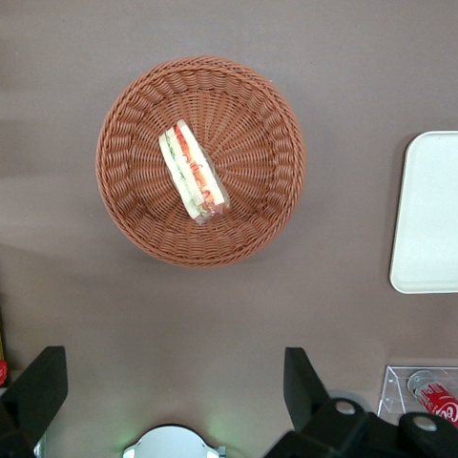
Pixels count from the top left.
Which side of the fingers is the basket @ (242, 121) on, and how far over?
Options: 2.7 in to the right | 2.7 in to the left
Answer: 2.7 in to the right
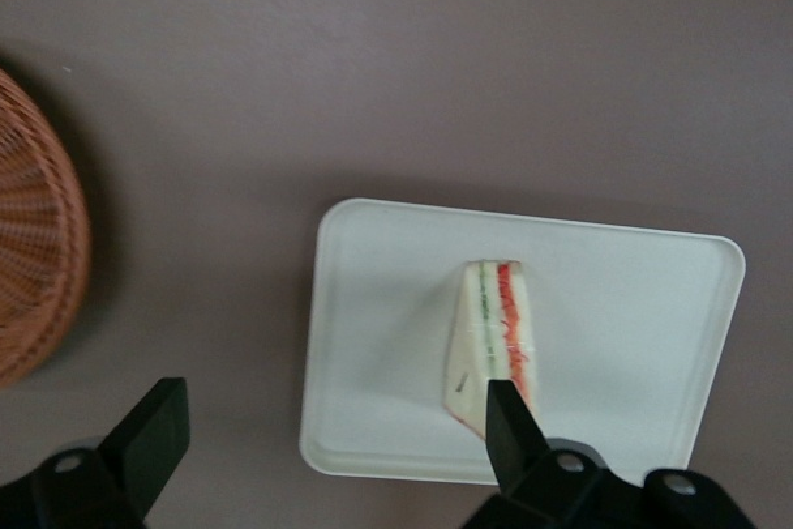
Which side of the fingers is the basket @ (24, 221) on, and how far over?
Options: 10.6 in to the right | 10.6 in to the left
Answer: 10.6 in to the left
